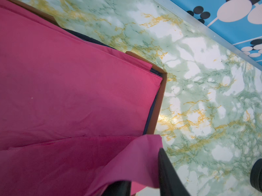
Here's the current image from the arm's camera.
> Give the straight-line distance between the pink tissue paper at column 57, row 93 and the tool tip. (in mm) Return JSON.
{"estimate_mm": 113}
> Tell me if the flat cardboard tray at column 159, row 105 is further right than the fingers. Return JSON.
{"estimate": true}
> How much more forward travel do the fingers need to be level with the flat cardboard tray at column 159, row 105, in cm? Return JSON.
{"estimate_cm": 6.9}
